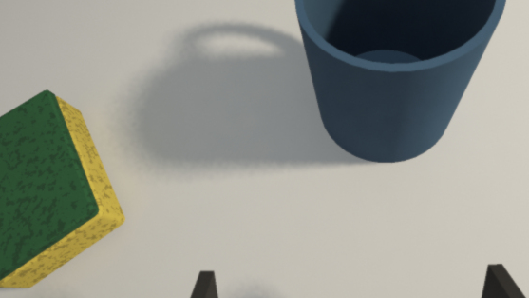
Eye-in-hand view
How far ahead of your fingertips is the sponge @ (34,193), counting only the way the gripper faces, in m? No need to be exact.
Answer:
approx. 0.07 m
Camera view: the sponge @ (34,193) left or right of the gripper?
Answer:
left
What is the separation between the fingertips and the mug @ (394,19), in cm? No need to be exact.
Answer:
approx. 13 cm
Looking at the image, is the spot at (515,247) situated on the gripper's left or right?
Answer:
right
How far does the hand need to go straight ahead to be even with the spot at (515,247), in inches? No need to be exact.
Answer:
approx. 2 in
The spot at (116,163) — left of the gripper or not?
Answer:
yes
